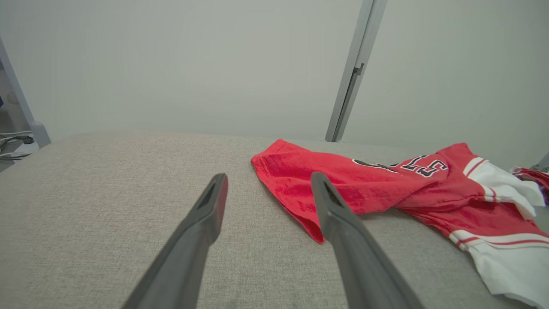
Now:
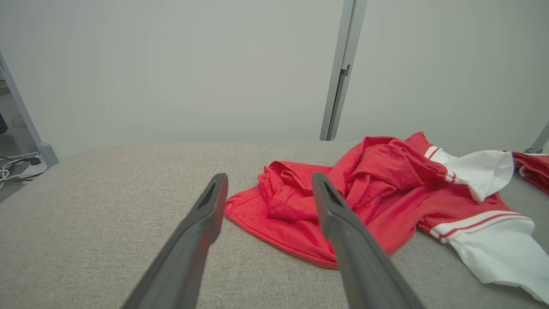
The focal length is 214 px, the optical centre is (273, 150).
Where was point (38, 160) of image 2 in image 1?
[32, 139]
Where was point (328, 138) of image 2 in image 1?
[334, 138]
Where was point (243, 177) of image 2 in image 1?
[245, 177]
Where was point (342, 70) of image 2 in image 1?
[355, 69]
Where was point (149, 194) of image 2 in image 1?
[139, 190]
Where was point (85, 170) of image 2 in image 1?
[73, 156]
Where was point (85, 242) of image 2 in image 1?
[62, 242]
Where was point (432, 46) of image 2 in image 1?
[451, 51]
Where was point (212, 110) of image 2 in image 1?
[215, 101]
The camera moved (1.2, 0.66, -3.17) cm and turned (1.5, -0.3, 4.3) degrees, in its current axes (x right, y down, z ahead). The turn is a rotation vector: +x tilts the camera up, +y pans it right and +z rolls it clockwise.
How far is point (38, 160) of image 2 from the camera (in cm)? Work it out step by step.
Same point in image 1: (32, 139)
Lens distortion: too large to triangulate
Estimated depth ≈ 70.0 cm
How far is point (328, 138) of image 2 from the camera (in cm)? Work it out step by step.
Same point in image 1: (334, 138)
Lens distortion: small
Without the rotation = (334, 138) rotated by (-1.5, 0.3, -4.3) degrees = (334, 139)
Disparity in x = 334 - 328 = 6 px, too small to triangulate
Estimated depth ≈ 82.1 cm
